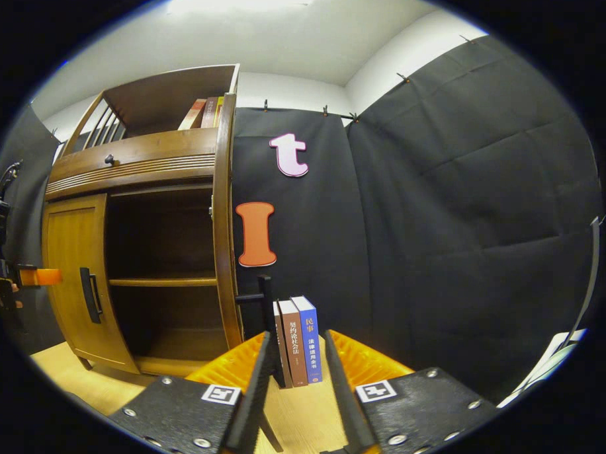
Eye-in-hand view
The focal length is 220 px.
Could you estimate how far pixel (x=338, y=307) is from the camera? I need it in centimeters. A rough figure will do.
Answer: 92 cm.
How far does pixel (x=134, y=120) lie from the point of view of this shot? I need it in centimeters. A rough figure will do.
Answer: 63 cm.
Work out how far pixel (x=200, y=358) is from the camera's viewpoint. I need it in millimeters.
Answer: 428 mm.
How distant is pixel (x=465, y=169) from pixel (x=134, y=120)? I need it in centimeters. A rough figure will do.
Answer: 138 cm.
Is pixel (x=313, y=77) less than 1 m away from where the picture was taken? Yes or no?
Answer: No.
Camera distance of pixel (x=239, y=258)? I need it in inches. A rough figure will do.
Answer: 34 in.
